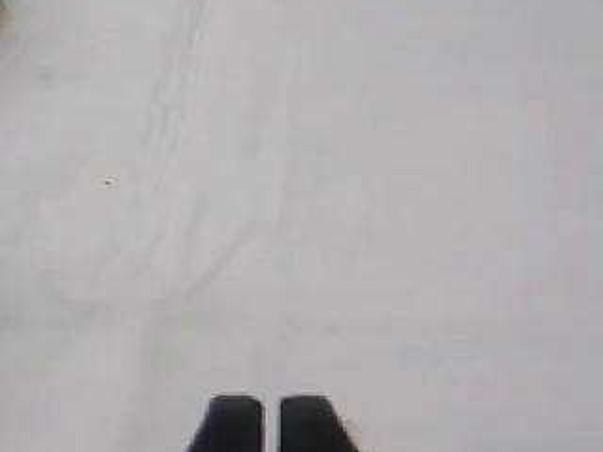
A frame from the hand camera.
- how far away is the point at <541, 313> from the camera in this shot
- around 312 mm
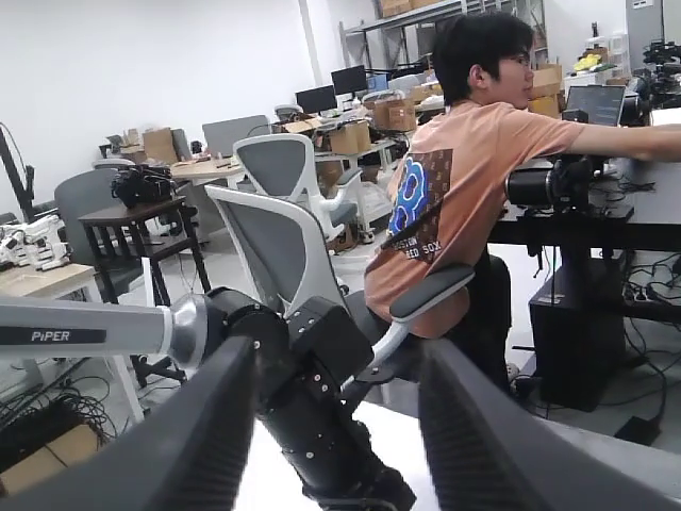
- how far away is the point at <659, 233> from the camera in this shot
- around 1197 mm
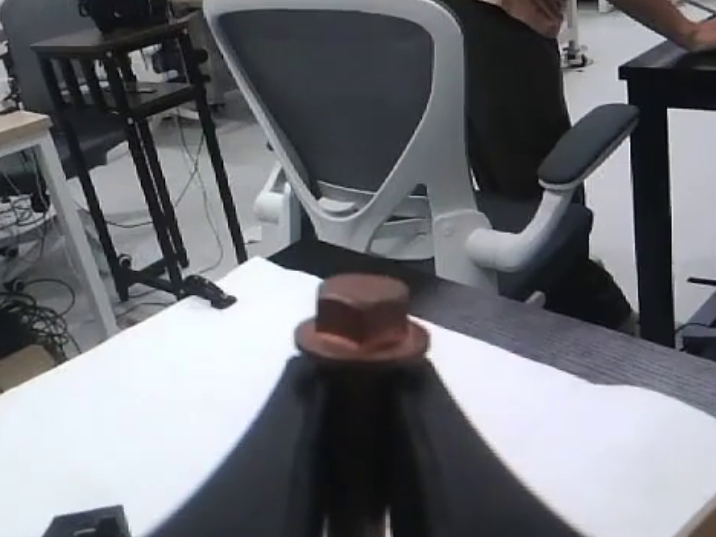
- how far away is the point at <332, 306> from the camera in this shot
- around 114 mm
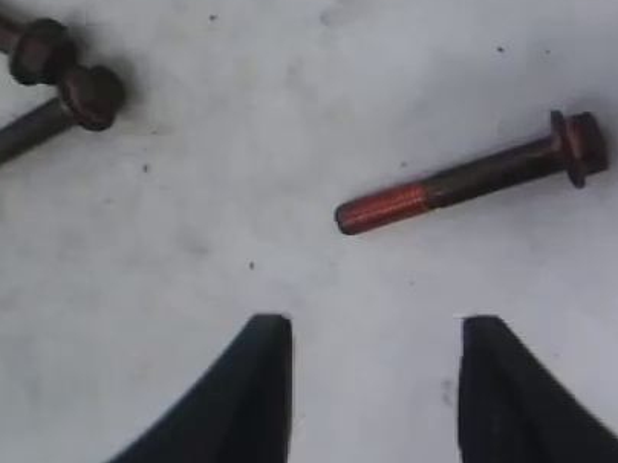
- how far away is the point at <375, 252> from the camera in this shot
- around 219 mm
